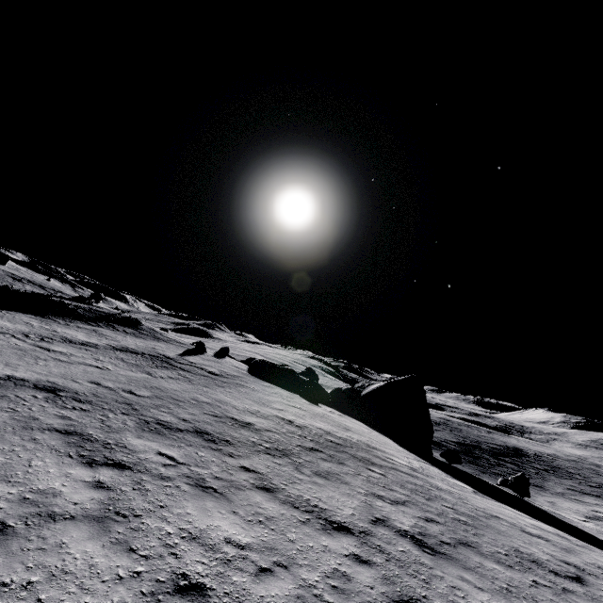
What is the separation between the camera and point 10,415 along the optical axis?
8.50 m

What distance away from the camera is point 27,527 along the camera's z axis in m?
4.87

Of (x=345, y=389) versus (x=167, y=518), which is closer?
(x=167, y=518)

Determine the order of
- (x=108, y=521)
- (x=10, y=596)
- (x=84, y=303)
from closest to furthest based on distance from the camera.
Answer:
(x=10, y=596), (x=108, y=521), (x=84, y=303)

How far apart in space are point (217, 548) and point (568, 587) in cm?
905

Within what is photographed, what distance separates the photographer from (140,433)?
32.0ft

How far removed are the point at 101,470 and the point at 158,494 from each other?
155 cm

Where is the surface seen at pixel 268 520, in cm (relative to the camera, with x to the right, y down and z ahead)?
(-77, 507, 697)

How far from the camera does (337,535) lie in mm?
7137

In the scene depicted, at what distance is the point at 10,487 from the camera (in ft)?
18.5

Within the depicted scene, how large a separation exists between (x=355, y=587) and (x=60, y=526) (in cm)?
533

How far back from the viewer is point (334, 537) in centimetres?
702

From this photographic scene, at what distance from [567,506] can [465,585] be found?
47227 millimetres

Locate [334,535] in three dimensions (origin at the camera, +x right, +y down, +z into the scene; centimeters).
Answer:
(76, 551, 709)

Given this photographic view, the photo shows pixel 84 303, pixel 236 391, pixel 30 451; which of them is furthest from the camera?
pixel 84 303

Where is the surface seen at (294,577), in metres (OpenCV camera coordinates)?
(-0.13, 4.98, 5.45)

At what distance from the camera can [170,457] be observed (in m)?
8.71

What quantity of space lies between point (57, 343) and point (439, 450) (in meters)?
48.3

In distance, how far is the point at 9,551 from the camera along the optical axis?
4.36 meters

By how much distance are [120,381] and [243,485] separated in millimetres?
10620

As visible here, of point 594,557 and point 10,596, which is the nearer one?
point 10,596

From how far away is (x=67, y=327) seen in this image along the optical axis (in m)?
28.4
